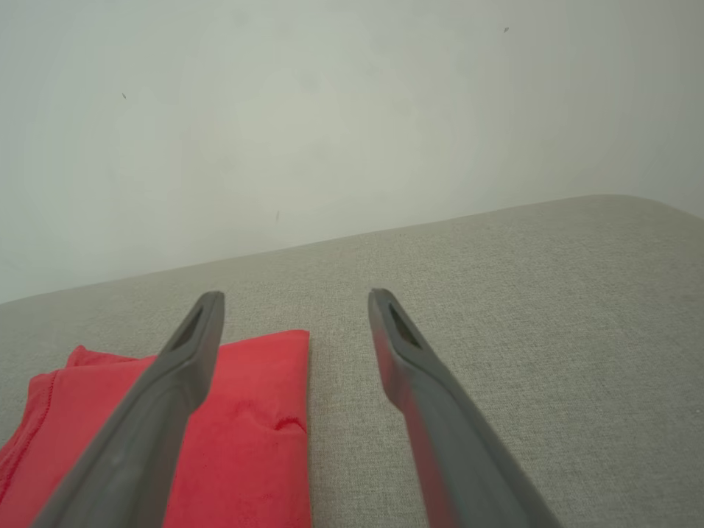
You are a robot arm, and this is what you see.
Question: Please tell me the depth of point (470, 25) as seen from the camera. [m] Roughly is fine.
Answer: 0.51 m

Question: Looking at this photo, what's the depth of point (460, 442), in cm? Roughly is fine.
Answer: 7 cm

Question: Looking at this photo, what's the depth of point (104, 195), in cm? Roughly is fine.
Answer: 59 cm

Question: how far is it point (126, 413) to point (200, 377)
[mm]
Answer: 19 mm

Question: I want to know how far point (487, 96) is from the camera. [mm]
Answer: 548 mm

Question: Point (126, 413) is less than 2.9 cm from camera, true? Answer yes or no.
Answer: no

